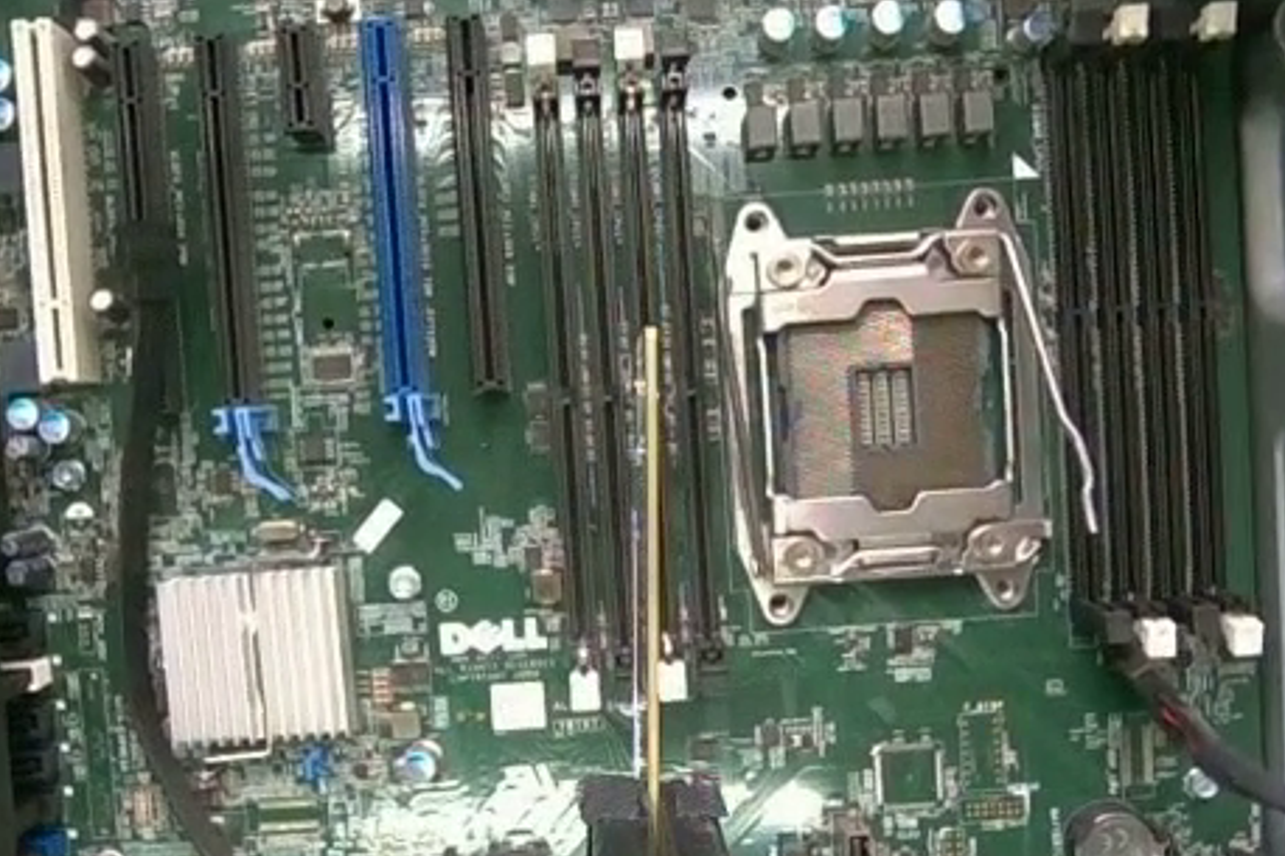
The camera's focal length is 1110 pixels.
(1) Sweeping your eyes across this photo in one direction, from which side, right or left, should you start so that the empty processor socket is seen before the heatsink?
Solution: Right
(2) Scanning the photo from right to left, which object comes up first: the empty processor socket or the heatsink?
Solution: The empty processor socket
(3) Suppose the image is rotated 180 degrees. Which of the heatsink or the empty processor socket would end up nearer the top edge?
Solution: The heatsink
